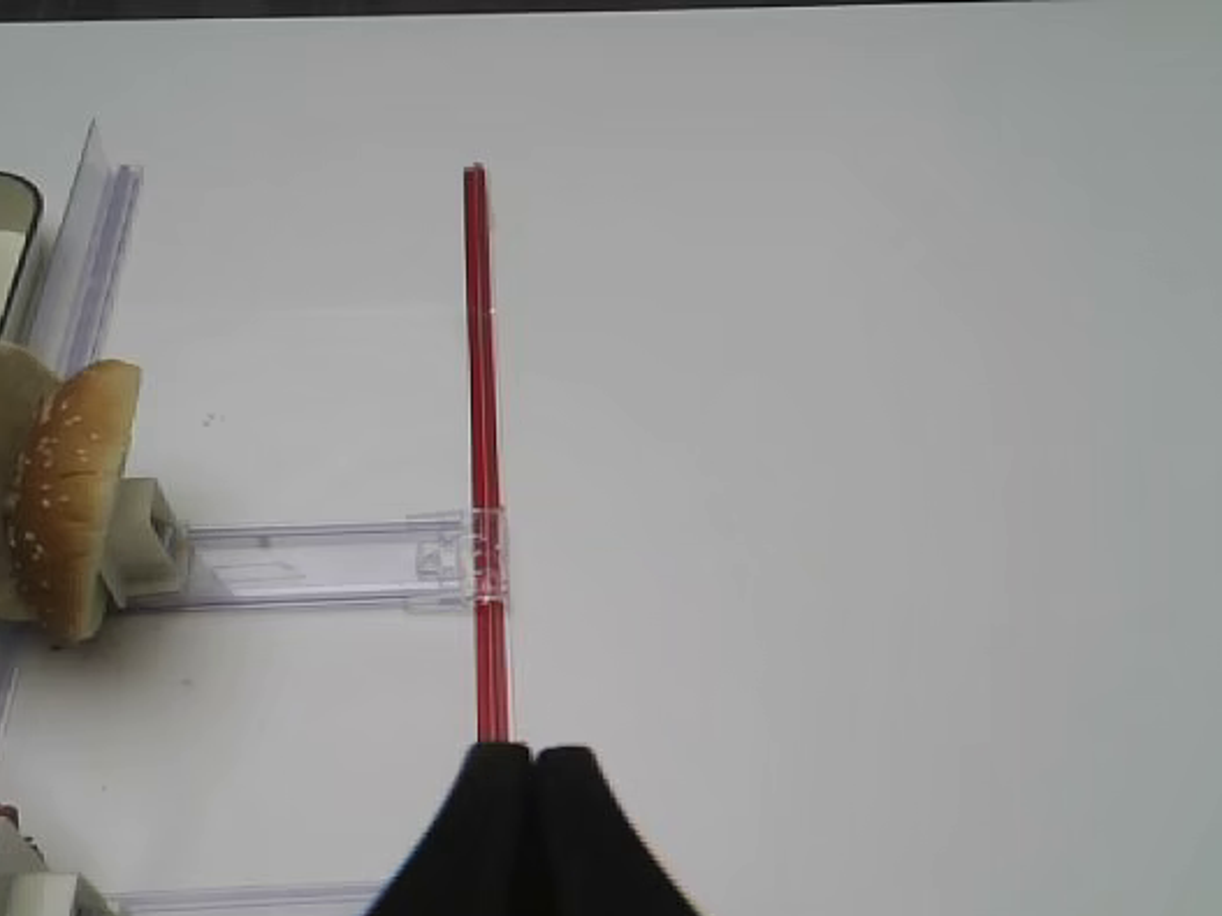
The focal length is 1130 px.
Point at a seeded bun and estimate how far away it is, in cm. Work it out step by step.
Position in the image: (73, 462)
Edge pixels: (47, 628), (85, 369)
Apparent span = √((85 − 47)² + (628 − 369)²) = 262 px
Actual span ≈ 8.0 cm
Depth = focal length × actual span / apparent span = 1130 × 8.0 / 262 = 34.5 cm
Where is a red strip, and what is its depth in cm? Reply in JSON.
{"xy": [478, 358], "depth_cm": 47.0}
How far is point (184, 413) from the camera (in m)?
0.450
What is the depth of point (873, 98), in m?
0.581
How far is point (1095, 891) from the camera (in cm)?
34.2
